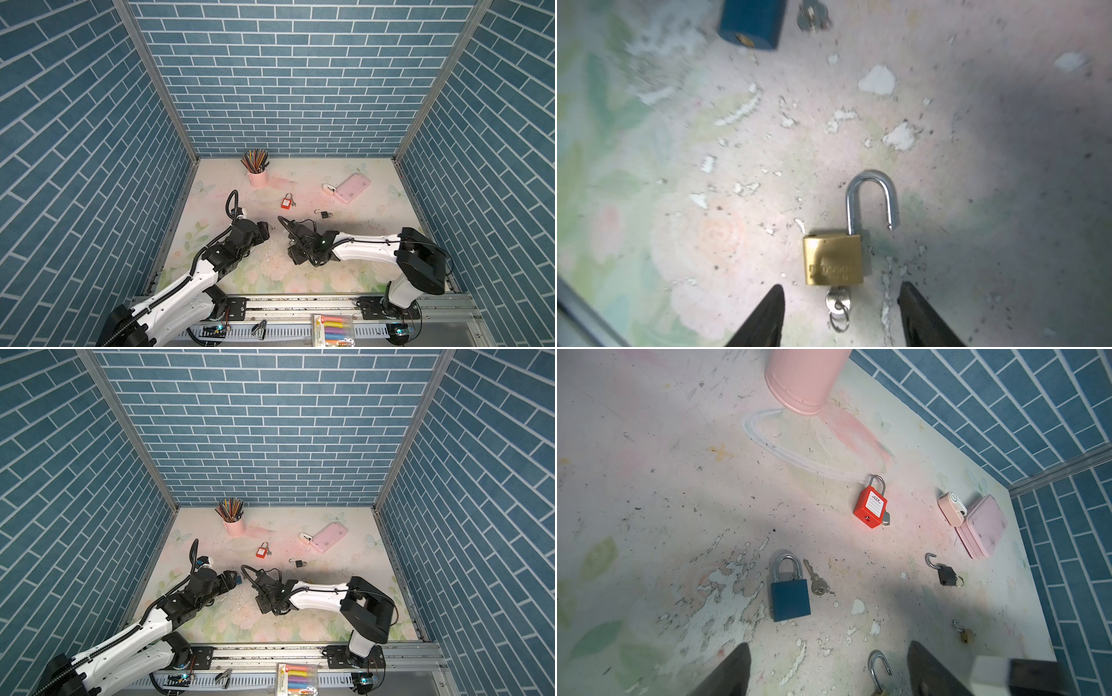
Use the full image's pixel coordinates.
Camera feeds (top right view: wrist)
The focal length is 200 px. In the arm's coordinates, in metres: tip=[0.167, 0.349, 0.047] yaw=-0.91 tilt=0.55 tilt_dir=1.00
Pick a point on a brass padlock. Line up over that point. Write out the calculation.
Brass padlock: at (833, 259)
Where the gripper would land: (843, 276)
Gap right in the image ≈ -0.005 m
Gap up in the image ≈ 0.009 m
Image right, in the arm's axes = (cos(yaw), sin(yaw)) = (cos(-0.91), sin(-0.91)) = (0.614, -0.790)
Image up, in the arm's axes = (-sin(yaw), cos(yaw)) = (0.790, 0.614)
Move = gap right * image right + gap up * image up = -0.005 * (0.614, -0.790) + 0.009 * (0.790, 0.614) = (0.004, 0.009) m
New position = tip + move = (0.167, 0.349) + (0.004, 0.009) = (0.171, 0.358) m
Distance to move = sqrt(0.004^2 + 0.009^2) = 0.010 m
Lined up to begin with (within 0.02 m)? 0.010 < 0.02, so yes
